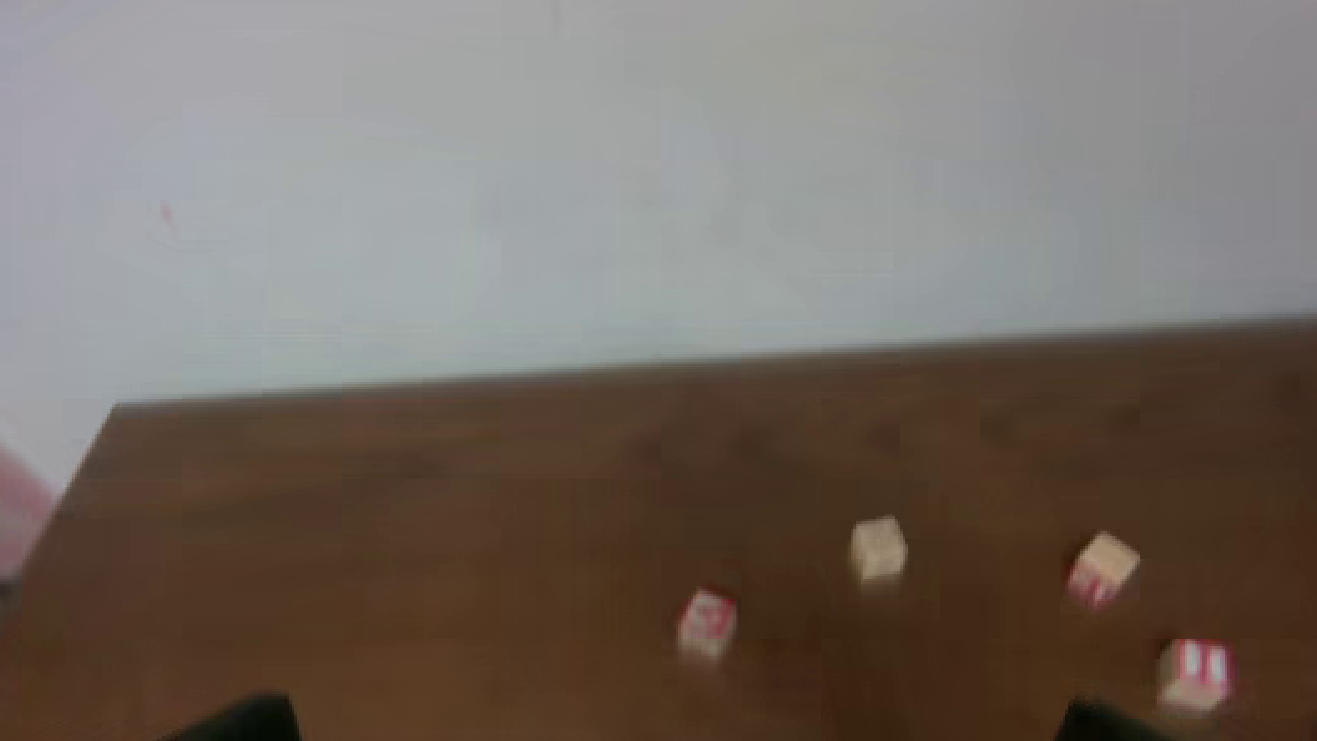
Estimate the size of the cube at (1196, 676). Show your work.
Physical span ≈ 4.7 cm
Edge pixels: (1196, 639), (1196, 712)
Span in pixels = 712 - 639 = 73 px
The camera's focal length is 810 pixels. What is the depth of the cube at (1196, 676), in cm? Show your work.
Distance from the camera = focal length * physical span / span in pixels = 810 * 4.7 / 73 = 52.2 cm
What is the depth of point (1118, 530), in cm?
59.7
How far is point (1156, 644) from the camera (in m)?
0.540
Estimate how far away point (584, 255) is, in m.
0.705
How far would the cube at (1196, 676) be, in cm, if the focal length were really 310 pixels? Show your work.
Distance from the camera = focal length * physical span / span in pixels = 310 * 4.7 / 73 = 20.0 cm
